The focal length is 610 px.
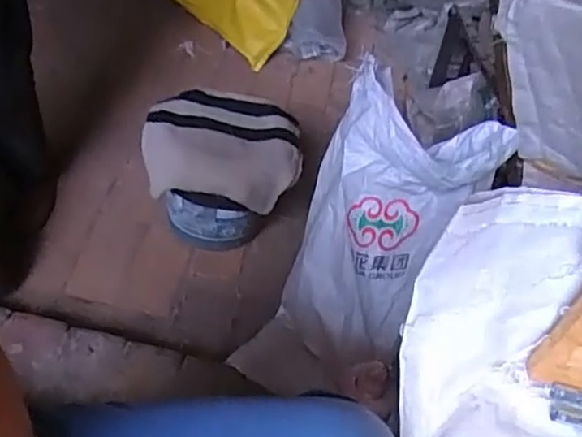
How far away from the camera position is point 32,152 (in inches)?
45.34

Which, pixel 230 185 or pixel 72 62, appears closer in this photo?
pixel 230 185

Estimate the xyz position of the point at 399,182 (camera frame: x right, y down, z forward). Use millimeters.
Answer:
(155, -52, 890)

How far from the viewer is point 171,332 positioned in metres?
1.207

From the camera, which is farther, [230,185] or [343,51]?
[343,51]

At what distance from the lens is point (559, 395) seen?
0.520 m

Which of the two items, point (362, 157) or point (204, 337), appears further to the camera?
point (204, 337)

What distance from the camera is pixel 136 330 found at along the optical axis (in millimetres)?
1202

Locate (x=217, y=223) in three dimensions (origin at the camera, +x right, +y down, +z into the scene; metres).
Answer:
(-0.152, 0.011, 1.254)

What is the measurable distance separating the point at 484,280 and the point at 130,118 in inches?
46.45

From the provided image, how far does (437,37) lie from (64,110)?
104.4 centimetres

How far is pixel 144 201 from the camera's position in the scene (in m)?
1.430

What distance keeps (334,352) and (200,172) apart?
1.359ft

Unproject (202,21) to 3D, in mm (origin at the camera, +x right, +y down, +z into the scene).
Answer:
(-241, -535, 1658)

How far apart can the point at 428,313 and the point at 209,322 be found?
0.780 meters

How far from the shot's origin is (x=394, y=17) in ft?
6.228

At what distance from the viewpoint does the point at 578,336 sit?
485mm

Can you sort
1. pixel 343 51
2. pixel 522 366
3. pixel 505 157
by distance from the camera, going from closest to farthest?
pixel 522 366 → pixel 505 157 → pixel 343 51

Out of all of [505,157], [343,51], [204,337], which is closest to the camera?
[505,157]

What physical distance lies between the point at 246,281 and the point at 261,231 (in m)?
0.169

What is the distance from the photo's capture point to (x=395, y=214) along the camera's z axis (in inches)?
35.99

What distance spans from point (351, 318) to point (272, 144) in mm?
386

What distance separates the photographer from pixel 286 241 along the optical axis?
1382 millimetres
